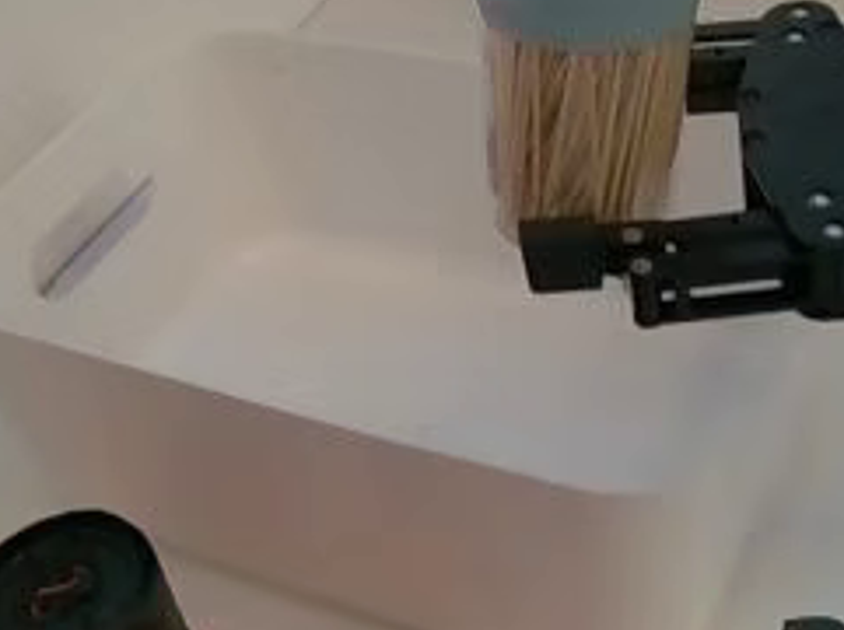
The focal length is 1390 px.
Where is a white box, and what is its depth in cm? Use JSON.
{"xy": [264, 337], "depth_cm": 61.6}
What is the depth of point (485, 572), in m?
0.430
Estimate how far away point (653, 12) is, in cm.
30.0
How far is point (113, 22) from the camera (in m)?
0.685
